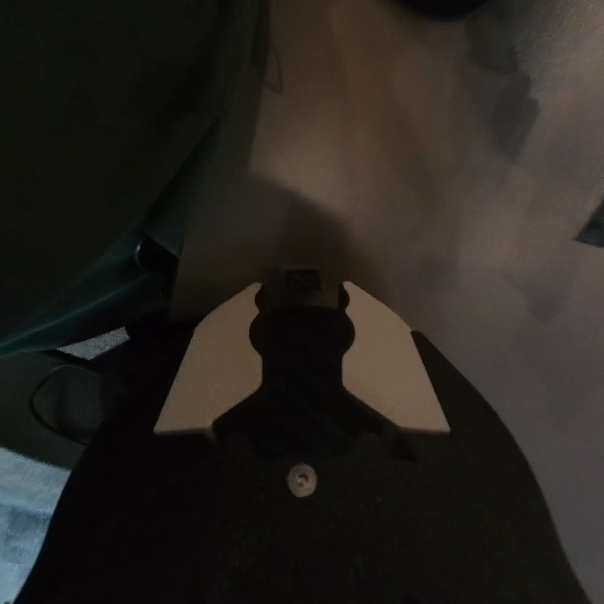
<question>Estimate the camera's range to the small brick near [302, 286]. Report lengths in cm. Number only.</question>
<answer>16.2</answer>
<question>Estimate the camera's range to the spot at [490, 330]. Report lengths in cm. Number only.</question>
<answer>16.8</answer>
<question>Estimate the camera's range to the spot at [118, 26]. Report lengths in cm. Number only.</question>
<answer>8.8</answer>
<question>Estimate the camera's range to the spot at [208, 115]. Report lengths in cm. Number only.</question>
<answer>13.9</answer>
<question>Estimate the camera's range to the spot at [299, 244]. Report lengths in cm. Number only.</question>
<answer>16.3</answer>
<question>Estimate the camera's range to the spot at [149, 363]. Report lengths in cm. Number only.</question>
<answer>14.9</answer>
